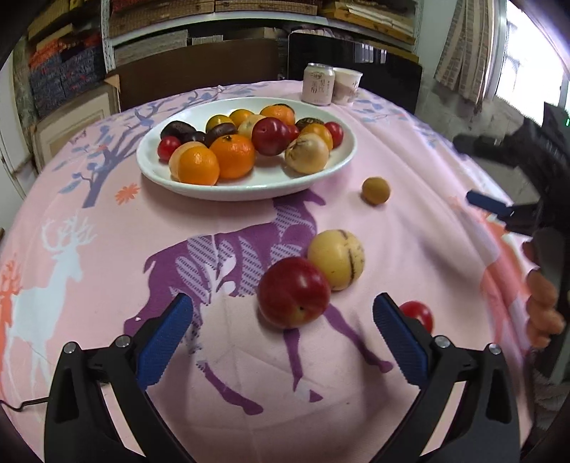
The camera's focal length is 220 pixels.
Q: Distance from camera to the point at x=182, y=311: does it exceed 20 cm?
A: No.
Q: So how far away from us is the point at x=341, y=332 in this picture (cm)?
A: 12.6
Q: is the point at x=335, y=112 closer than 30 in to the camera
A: Yes.
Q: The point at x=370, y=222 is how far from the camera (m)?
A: 0.189
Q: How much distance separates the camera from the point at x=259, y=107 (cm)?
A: 30.7
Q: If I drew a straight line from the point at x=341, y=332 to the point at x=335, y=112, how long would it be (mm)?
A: 400
